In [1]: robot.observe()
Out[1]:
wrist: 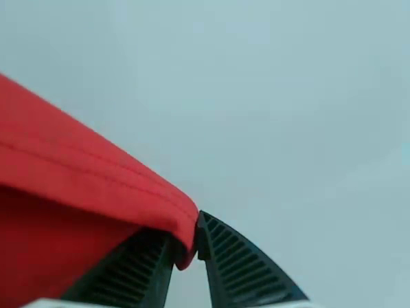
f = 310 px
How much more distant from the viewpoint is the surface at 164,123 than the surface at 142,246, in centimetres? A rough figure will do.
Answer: 15 cm
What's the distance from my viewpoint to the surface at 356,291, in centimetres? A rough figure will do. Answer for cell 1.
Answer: 28 cm
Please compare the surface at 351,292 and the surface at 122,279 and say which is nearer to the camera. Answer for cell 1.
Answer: the surface at 122,279
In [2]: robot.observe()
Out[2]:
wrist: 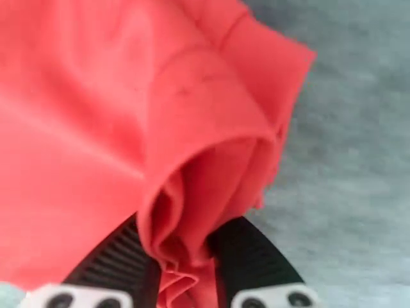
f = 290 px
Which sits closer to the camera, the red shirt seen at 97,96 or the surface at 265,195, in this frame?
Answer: the red shirt seen at 97,96
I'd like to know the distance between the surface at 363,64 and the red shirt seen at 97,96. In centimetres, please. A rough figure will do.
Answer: 9 cm
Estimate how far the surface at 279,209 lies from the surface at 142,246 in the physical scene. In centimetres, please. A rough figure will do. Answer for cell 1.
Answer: 19 cm
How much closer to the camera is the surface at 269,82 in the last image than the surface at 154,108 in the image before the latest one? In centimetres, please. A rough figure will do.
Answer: 17 cm
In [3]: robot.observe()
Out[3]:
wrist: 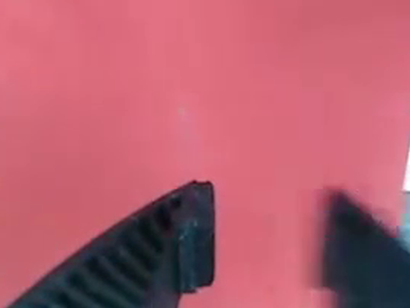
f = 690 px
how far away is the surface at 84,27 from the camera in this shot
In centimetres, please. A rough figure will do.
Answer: 18 cm
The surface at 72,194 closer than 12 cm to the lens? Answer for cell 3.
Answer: no
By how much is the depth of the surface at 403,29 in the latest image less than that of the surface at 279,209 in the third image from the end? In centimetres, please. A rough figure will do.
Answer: 8 cm
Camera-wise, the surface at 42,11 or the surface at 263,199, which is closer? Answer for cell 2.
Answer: the surface at 42,11
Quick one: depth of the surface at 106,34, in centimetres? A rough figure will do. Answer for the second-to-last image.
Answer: 9 cm
